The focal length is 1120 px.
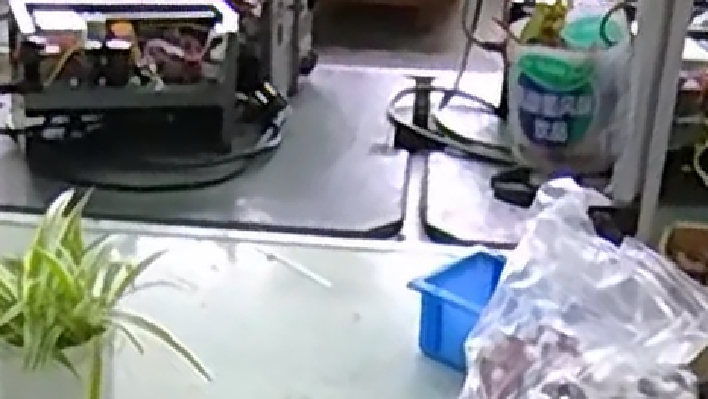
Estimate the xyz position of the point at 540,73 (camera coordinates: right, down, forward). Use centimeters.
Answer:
(9.1, -6.1, 55.3)

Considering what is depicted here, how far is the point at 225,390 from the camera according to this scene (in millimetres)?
926

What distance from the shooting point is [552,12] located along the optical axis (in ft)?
1.93

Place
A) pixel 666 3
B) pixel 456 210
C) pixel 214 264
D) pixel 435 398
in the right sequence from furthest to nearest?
pixel 456 210 → pixel 214 264 → pixel 666 3 → pixel 435 398

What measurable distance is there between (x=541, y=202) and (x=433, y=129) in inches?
28.99

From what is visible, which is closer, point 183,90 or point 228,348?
point 228,348

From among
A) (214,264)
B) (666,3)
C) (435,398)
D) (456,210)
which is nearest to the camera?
(435,398)

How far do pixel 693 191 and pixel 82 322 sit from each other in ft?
2.54

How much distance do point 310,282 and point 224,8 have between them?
464 millimetres

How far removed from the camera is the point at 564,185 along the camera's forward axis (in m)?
0.81

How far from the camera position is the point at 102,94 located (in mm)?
1366

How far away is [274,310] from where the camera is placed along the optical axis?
1.08 metres

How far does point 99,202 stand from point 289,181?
241 mm

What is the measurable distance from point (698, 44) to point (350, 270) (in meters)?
0.51

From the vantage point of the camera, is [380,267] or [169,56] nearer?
[380,267]

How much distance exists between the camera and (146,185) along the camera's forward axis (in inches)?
50.42

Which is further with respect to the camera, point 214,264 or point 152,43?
point 152,43

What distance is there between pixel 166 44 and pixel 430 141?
0.36 meters

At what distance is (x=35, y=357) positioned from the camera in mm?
778

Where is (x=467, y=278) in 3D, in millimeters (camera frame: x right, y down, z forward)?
(101, 70, 1000)

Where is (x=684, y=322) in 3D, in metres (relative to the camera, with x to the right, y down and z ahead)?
(0.211, 0.079, 0.726)

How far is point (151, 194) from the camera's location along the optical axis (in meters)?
1.26

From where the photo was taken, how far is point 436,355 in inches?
38.46
